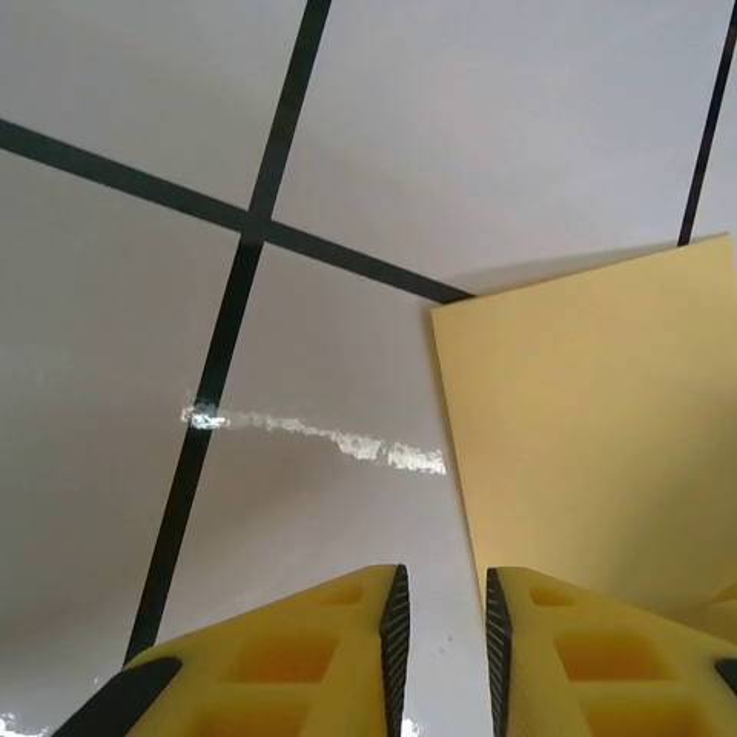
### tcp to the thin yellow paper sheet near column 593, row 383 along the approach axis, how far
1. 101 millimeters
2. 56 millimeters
2

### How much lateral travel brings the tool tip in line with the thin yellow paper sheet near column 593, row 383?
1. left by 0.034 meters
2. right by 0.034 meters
2

